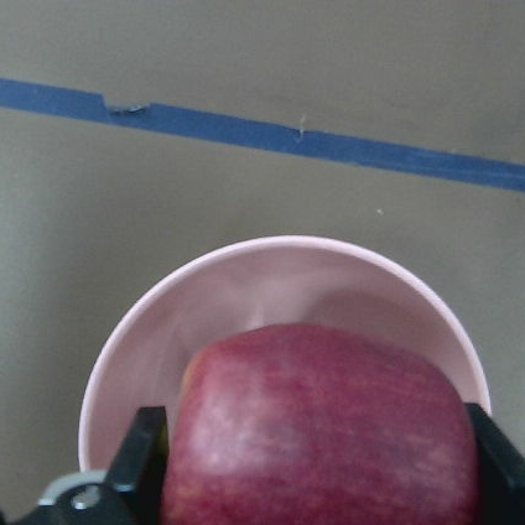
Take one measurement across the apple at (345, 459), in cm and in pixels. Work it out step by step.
True size: about 6.4 cm
Opposite edges: (169, 459), (476, 459)
Size in pixels = 476 - 169 = 307 px
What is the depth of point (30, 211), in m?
0.209
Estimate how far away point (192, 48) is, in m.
0.205
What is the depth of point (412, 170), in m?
0.216
